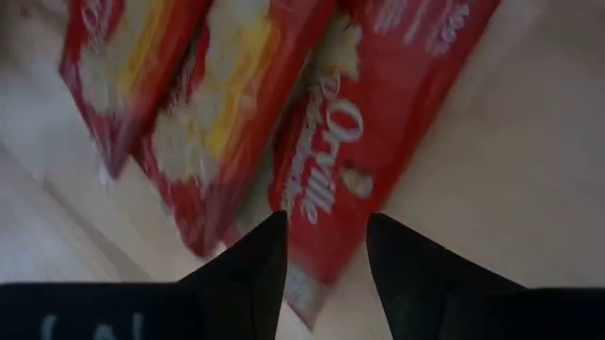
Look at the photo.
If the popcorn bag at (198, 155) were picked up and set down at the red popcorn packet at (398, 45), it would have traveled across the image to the right.
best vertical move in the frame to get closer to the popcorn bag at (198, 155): up
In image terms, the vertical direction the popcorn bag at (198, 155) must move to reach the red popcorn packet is up.
